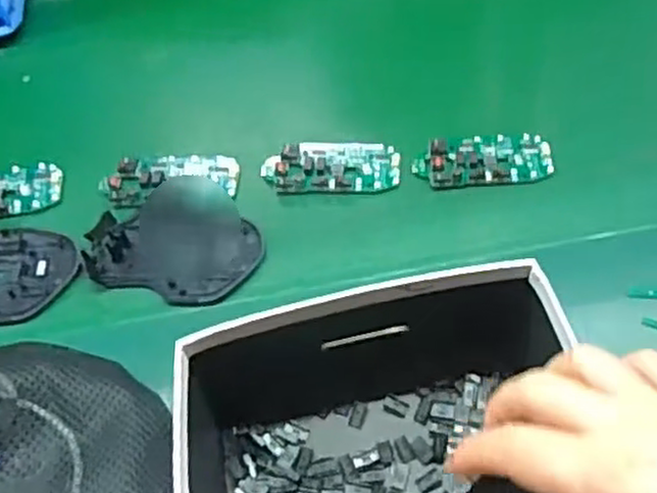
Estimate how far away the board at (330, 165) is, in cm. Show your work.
Opposite edges: (260, 168), (400, 168)
Actual size ≈ 10.2 cm
Size in the image = 400 - 260 = 140 px
Focal length ≈ 740 px
Depth = focal length · actual size / size in the image = 740 · 10.2 / 140 = 53.9 cm
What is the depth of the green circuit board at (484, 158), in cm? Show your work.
Opposite edges: (411, 168), (553, 159)
Actual size ≈ 10.3 cm
Size in the image = √((553 - 411)² + (168 - 159)²) = 142 px
Depth = focal length · actual size / size in the image = 740 · 10.3 / 142 = 53.7 cm
